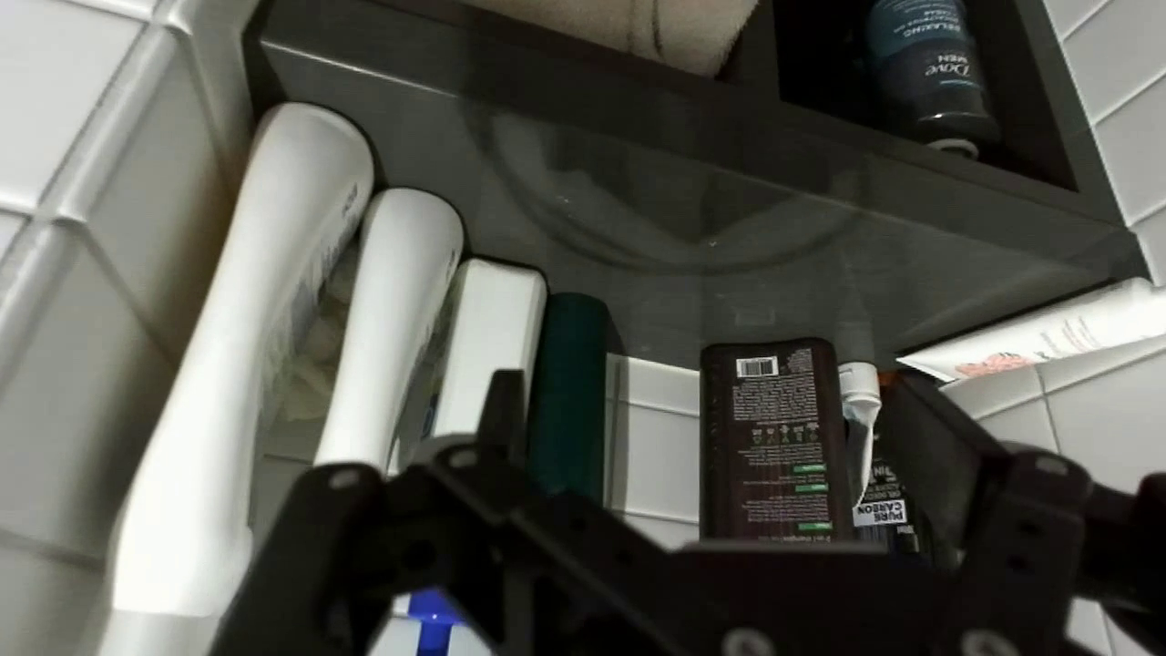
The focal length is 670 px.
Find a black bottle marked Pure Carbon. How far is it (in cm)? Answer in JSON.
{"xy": [879, 512], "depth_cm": 41.6}
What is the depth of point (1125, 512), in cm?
11.2
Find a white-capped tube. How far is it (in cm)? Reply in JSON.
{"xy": [858, 393], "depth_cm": 42.2}
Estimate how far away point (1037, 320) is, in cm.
35.4
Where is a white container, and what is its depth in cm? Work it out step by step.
Pixel: (487, 351)
Edge pixels: (446, 346), (533, 361)
Size in the image = √((533 - 446)² + (361 - 346)²) = 88 px
Physical size ≈ 4.5 cm
Depth = focal length · physical size / size in the image = 670 · 4.5 / 88 = 34.3 cm
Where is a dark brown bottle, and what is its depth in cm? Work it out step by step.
Pixel: (774, 428)
Edge pixels: (700, 440), (843, 440)
Size in the image = 843 - 700 = 143 px
Physical size ≈ 8.2 cm
Depth = focal length · physical size / size in the image = 670 · 8.2 / 143 = 38.4 cm
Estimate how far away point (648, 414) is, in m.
0.451
